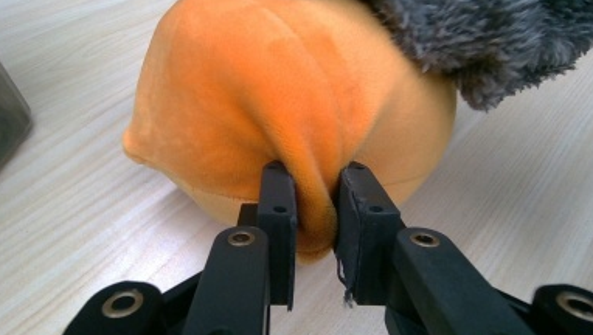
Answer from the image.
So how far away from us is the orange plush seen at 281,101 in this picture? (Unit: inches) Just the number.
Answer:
3
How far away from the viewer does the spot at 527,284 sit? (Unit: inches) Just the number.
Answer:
6
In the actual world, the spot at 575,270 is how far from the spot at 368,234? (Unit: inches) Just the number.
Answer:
6
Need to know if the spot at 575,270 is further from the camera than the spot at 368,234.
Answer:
yes
